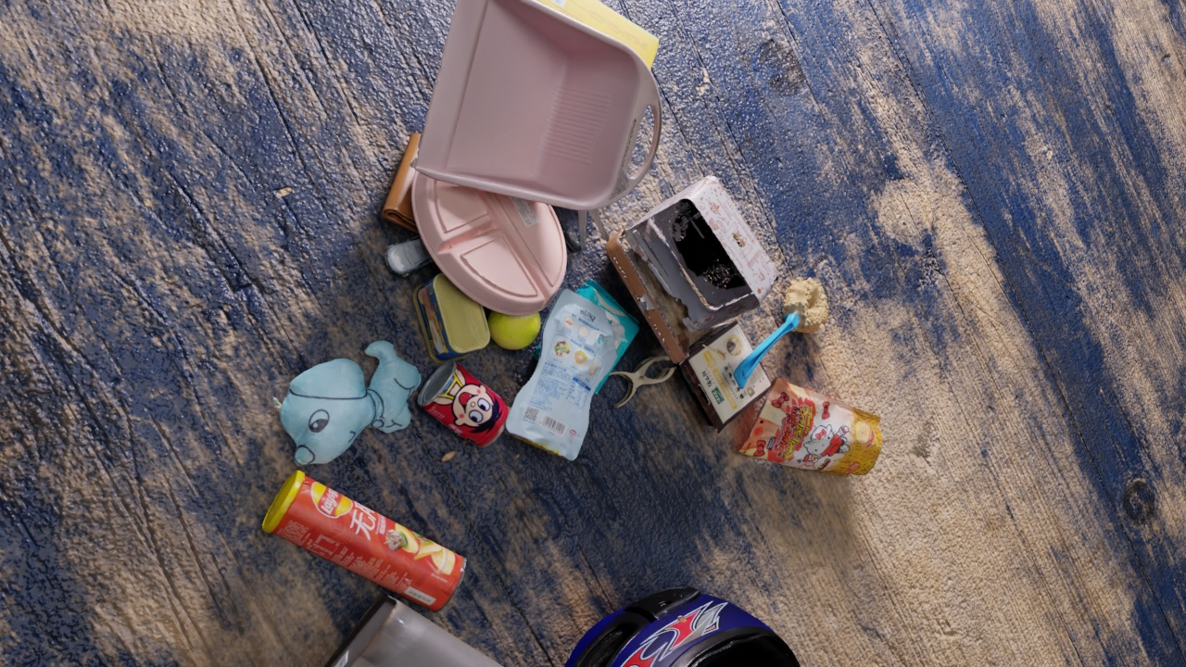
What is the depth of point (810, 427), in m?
1.179
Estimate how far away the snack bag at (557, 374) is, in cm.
103.1
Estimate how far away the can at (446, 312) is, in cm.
100.4
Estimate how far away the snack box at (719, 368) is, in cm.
117.6
